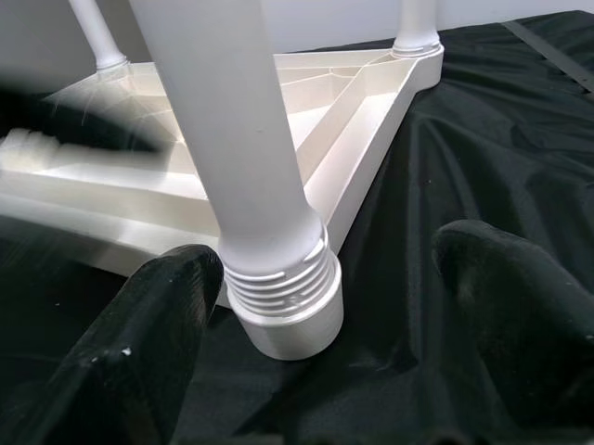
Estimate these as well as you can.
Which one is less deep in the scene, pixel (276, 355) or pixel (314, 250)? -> pixel (314, 250)
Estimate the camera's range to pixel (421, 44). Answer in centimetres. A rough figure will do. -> 31 cm
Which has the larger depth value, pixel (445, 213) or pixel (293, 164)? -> pixel (445, 213)
